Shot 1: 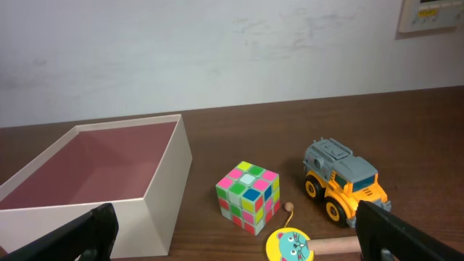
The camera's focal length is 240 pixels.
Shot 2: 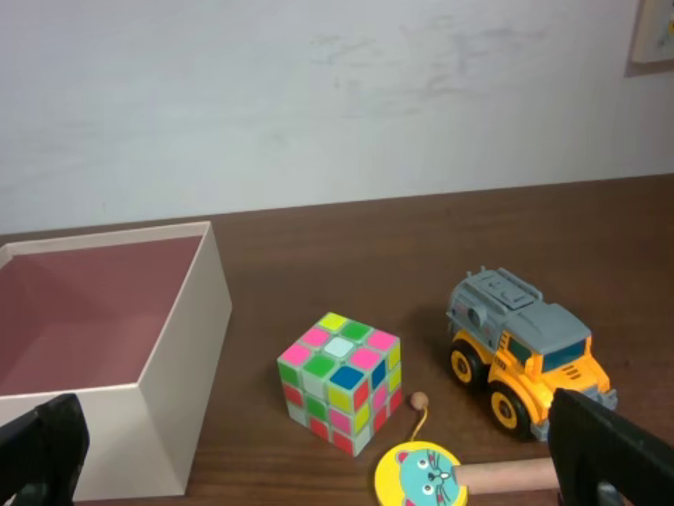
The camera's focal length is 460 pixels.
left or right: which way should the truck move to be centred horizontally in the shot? left
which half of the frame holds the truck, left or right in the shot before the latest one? right
